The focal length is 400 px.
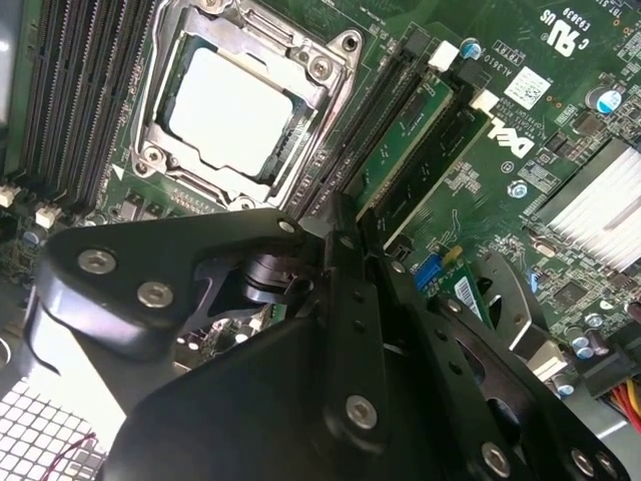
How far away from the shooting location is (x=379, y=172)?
155 mm

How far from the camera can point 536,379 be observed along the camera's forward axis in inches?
3.98

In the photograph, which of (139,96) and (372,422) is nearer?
(372,422)

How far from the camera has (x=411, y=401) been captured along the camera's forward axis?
0.264 ft

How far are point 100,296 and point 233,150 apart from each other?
11.2 cm

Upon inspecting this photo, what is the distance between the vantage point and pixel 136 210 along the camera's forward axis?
19.3 cm

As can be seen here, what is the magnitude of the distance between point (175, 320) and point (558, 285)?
7.46 inches

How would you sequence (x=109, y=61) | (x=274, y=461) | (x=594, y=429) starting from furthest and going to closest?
(x=594, y=429), (x=109, y=61), (x=274, y=461)

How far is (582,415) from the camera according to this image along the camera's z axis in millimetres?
218

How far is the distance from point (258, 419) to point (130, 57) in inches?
6.10

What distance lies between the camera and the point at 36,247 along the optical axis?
0.719 feet

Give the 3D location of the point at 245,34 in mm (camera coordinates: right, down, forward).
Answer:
(-27, -75, 147)

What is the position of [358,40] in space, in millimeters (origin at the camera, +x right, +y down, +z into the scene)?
(15, -74, 148)

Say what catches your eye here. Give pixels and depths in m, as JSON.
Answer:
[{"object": "ram", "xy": [406, 150], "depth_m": 0.144}, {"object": "CPU socket", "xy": [240, 111], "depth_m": 0.160}]

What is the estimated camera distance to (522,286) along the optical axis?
0.139 metres

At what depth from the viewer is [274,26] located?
0.145 meters

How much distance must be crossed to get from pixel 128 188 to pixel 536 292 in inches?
8.21
